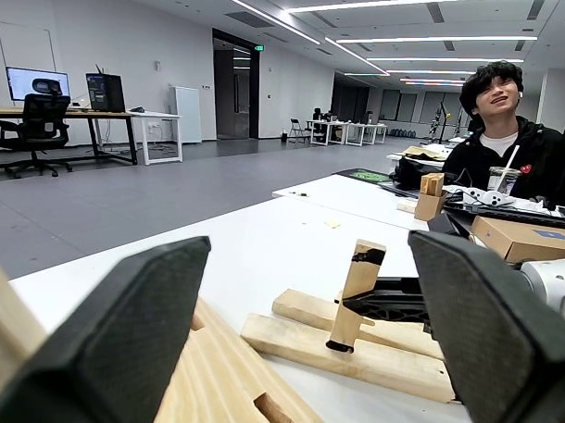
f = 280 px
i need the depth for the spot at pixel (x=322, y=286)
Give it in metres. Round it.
0.42 m
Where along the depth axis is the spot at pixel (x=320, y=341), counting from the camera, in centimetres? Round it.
28 cm
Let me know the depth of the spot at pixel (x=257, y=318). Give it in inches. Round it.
12 in
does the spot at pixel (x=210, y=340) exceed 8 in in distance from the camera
yes
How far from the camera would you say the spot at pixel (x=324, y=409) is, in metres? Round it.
0.23 m
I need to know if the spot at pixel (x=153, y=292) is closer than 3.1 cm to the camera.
no
